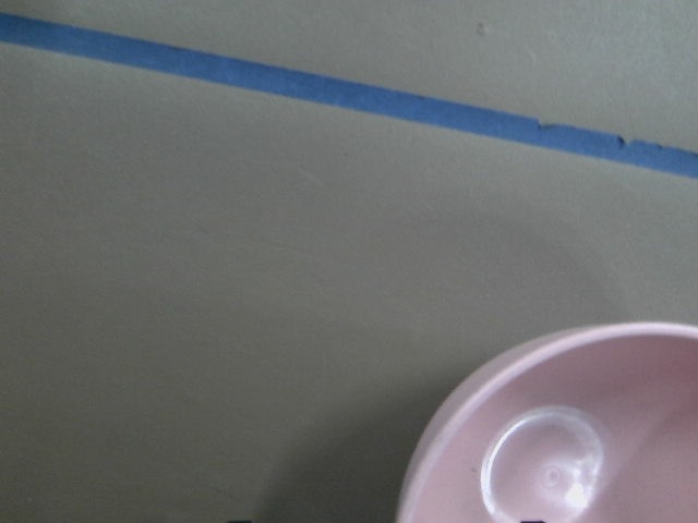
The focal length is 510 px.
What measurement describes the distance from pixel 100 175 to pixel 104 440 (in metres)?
0.096

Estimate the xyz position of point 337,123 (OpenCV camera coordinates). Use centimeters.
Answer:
(-0.4, -5.1, 18.4)

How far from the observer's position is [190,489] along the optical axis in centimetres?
18.8

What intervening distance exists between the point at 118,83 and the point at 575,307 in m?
0.186

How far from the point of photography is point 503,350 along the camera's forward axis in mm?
191

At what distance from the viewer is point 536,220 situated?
0.619 ft

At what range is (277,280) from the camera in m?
0.185

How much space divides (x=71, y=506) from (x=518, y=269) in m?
0.187

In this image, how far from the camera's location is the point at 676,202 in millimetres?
191

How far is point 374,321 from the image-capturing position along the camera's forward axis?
18.8 cm

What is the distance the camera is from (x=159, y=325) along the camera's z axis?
0.184 m

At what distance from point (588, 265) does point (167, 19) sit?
17.7cm

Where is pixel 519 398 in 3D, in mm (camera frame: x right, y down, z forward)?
(60, 47, 180)

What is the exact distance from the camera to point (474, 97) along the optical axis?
0.186m

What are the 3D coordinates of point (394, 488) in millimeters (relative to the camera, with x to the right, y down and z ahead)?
(17, 85, 192)

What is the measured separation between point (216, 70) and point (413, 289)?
10.6 cm

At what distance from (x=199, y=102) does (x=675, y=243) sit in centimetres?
18.4

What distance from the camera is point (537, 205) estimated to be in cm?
18.8
